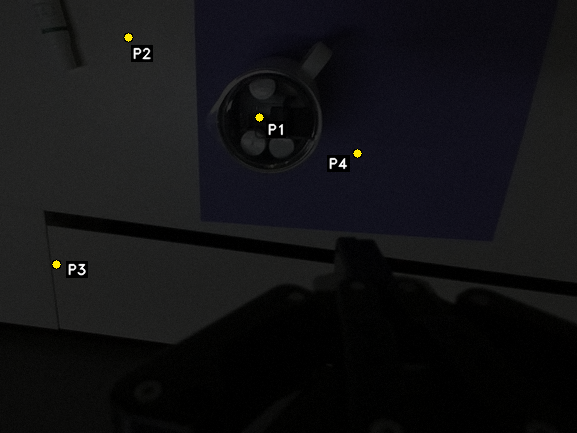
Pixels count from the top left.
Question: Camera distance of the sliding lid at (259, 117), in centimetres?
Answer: about 36.2 centimetres

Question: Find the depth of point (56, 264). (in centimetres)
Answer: about 53.9 centimetres

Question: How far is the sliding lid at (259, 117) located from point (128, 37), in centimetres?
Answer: about 17.1 centimetres

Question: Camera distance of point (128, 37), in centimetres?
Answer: about 42.4 centimetres

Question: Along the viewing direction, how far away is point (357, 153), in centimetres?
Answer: about 46.2 centimetres

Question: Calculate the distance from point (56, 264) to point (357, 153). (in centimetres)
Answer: about 38.9 centimetres

